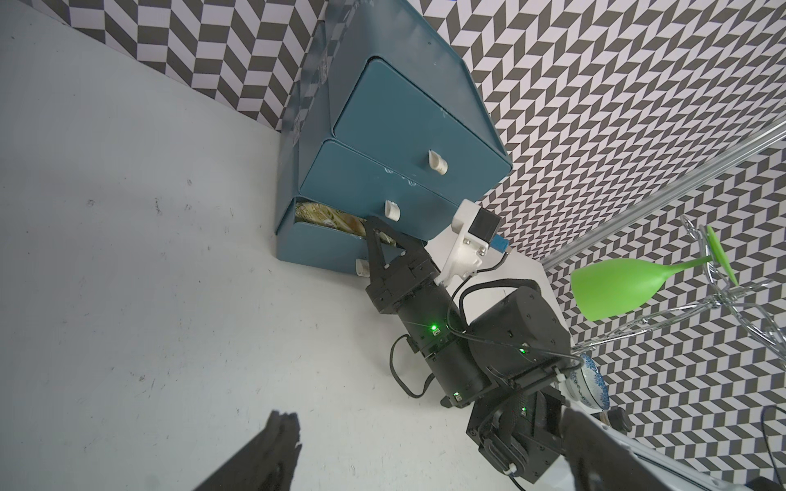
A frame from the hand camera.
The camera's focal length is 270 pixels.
tool tip to the bottom drawer @ x=309, y=244 - 262 mm
